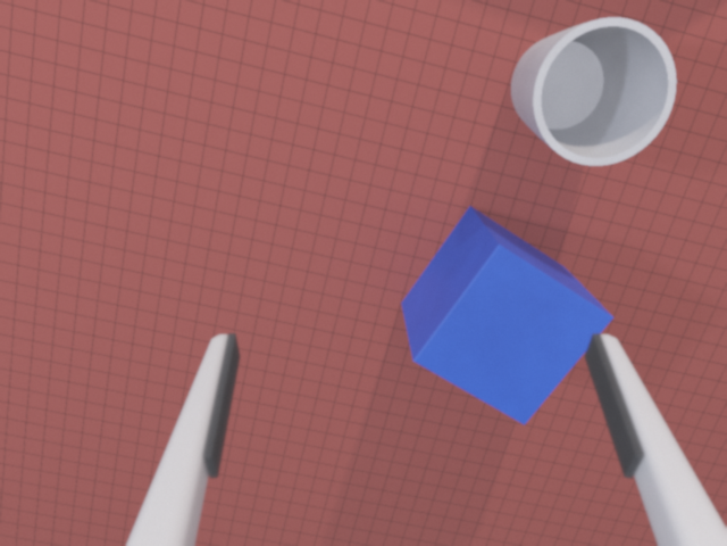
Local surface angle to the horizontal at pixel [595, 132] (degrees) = 85°
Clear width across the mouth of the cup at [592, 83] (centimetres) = 5.4 cm
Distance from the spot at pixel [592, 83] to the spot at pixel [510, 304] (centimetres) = 12.7 cm
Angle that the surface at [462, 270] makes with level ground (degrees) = 90°
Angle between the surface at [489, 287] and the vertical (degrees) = 90°
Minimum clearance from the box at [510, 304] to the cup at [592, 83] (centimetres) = 4.6 cm
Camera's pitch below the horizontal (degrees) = 70°
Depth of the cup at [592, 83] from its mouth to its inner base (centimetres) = 5.9 cm
